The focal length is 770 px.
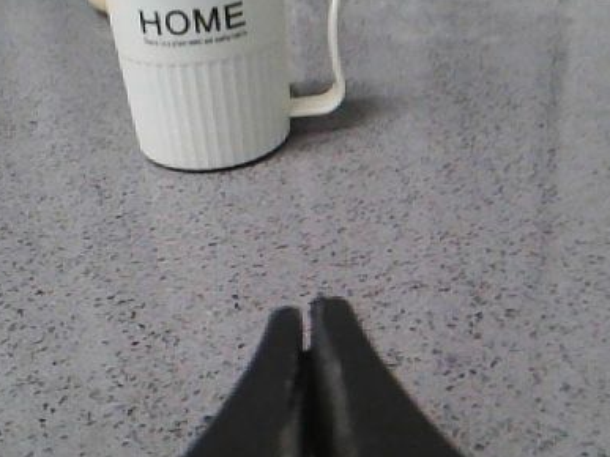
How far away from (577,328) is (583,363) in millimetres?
16

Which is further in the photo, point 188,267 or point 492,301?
point 188,267

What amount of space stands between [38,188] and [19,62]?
0.19 meters

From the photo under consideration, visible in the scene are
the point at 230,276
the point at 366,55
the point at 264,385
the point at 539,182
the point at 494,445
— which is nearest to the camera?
the point at 264,385

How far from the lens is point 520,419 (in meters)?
0.22

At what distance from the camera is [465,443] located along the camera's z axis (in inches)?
8.62

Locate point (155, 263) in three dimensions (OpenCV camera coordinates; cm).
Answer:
(-5.7, 1.3, 29.8)

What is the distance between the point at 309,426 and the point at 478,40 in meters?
0.43

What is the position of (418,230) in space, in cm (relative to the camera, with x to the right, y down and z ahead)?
(4.4, 0.1, 30.6)

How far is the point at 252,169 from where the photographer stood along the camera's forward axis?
35.8 cm

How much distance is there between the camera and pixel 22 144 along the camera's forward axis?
39.6 centimetres

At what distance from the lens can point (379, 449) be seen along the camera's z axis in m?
0.08

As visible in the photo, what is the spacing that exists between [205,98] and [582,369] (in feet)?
0.62

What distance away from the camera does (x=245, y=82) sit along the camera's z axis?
1.113ft

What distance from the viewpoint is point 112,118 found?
41.7 cm

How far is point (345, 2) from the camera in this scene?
1.875 feet

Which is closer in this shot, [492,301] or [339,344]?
[339,344]

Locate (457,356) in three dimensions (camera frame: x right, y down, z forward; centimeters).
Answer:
(4.7, 3.9, 24.6)

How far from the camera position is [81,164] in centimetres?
37.4

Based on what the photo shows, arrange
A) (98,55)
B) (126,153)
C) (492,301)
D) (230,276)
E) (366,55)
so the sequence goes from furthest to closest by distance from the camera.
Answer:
(98,55), (366,55), (126,153), (230,276), (492,301)

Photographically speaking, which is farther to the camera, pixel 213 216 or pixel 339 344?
pixel 213 216

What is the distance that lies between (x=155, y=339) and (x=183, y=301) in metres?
0.02

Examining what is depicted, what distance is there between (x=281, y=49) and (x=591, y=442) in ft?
0.70
